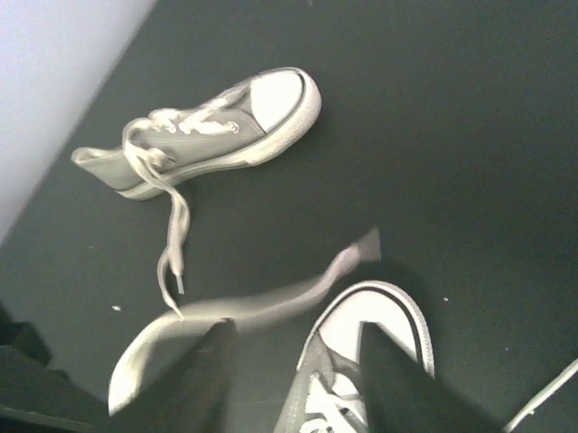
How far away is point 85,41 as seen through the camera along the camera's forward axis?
50.7 cm

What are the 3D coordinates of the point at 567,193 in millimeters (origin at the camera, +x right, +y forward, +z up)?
(199, 246, 17)

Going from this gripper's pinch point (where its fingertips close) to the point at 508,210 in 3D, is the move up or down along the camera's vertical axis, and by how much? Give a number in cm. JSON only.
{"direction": "up", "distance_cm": 3.8}

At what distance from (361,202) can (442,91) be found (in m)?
0.121

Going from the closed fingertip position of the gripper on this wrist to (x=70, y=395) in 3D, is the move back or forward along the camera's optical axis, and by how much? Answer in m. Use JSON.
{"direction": "forward", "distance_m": 0.023}

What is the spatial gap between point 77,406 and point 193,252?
0.798 feet

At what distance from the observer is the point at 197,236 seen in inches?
14.22

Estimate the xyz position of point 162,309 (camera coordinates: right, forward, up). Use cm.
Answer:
(-12.3, 35.0, -9.2)

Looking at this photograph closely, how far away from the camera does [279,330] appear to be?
297mm

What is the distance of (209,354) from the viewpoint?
0.088 m

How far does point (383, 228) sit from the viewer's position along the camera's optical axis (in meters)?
0.290

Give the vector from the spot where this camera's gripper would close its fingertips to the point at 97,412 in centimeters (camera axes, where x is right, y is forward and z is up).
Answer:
(-6.6, 2.2, -3.2)

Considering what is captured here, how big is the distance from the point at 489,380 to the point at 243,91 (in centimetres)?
30.6

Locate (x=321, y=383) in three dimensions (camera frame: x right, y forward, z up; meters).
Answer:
(0.023, 0.219, -0.104)

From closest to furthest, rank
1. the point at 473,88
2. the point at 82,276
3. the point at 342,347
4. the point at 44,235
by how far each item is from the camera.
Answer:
the point at 342,347
the point at 473,88
the point at 82,276
the point at 44,235

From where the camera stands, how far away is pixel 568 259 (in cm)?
23.4

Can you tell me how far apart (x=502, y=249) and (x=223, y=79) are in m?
0.340

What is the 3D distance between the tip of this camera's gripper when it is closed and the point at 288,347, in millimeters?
207

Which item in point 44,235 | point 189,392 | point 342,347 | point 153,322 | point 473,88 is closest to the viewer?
point 189,392

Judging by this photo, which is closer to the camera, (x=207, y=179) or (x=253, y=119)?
(x=253, y=119)

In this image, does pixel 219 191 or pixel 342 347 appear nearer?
pixel 342 347

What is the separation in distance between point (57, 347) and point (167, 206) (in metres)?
0.201

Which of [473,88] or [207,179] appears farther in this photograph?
[207,179]

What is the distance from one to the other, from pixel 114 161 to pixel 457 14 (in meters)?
0.359

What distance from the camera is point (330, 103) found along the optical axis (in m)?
0.348

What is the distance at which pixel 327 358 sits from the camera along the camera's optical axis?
231 mm

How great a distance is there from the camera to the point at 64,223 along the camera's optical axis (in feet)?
1.480
